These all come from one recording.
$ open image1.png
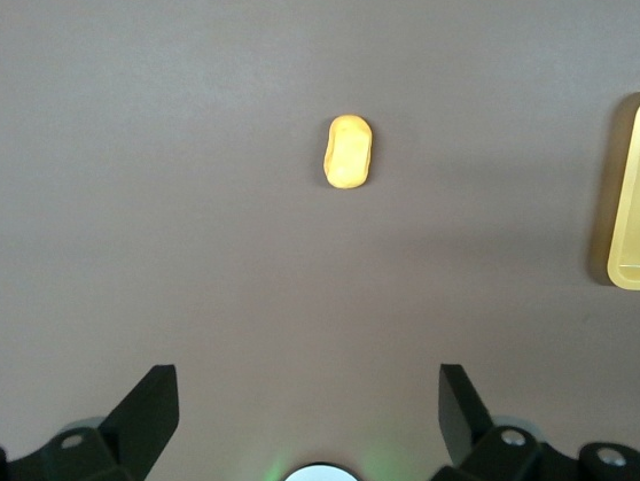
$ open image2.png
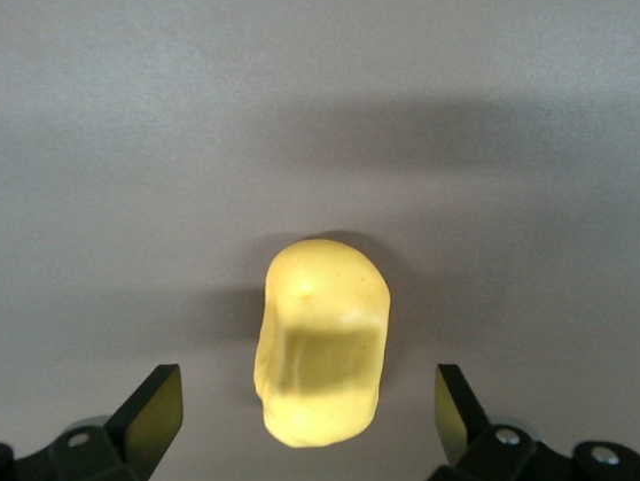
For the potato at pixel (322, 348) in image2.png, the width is 51 mm.
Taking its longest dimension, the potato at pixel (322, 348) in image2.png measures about 82 mm.
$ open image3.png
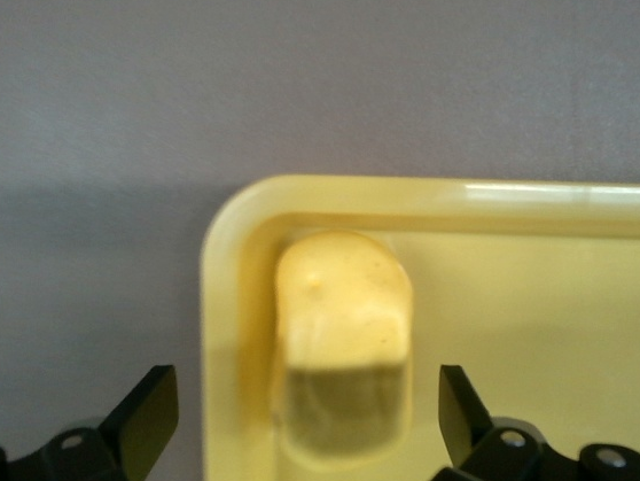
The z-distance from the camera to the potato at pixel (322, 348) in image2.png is 166 mm.
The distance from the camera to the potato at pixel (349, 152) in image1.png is 547 mm.
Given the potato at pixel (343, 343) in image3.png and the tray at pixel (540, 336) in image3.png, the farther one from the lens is the tray.
